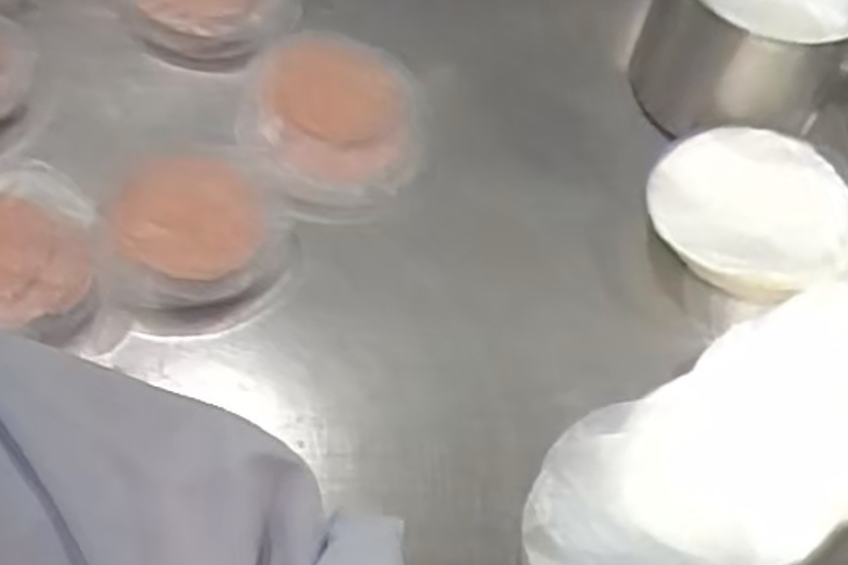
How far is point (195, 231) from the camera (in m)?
0.630
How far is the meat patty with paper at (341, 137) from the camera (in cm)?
69.0
